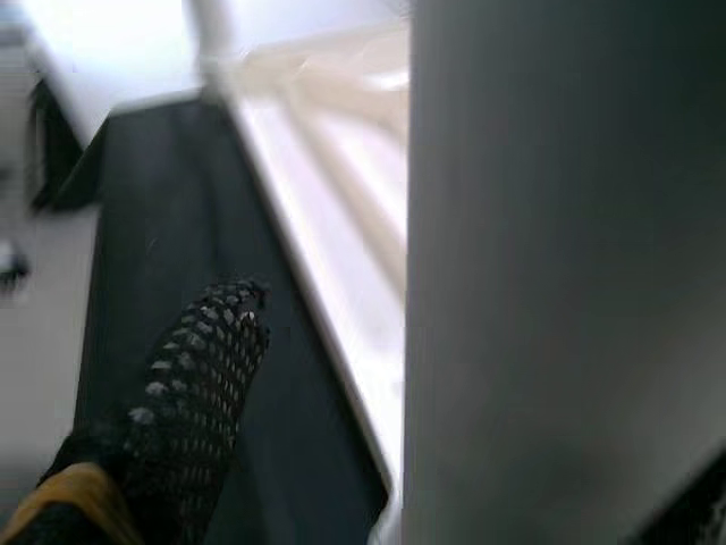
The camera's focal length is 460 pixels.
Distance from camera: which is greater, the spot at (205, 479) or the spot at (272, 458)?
The spot at (272, 458).
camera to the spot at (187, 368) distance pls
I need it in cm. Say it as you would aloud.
Seven centimetres.
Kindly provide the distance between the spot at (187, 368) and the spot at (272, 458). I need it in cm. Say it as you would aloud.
Fourteen centimetres.
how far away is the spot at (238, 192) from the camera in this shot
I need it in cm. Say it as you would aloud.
Thirty-five centimetres.
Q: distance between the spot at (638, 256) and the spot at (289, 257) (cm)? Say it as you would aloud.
Twenty-five centimetres.
